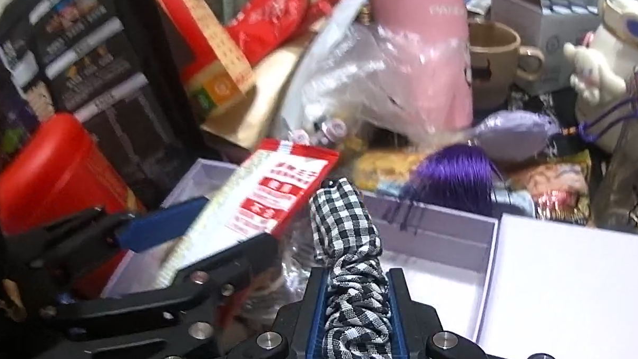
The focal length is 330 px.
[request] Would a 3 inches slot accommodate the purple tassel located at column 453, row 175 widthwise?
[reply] yes
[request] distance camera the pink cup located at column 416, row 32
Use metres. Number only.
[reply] 0.207
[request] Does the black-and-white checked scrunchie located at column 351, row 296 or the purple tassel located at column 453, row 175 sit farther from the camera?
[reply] purple tassel
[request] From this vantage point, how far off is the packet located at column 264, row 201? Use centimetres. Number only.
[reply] 16.3
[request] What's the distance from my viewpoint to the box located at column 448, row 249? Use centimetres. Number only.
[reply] 18.7
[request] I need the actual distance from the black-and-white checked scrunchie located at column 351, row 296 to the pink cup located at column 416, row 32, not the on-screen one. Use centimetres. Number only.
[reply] 18.3
